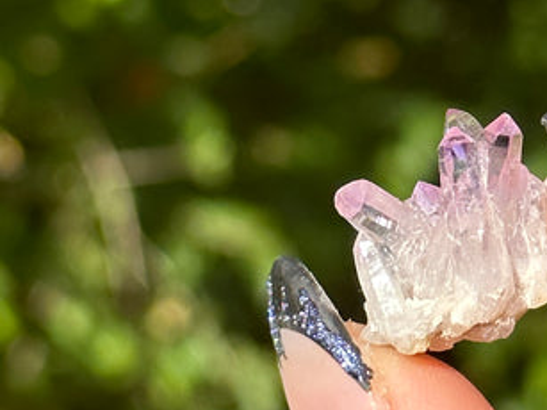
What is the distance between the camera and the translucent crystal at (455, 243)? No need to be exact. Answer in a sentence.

The camera is separated from the translucent crystal at (455, 243) by 15 cm.

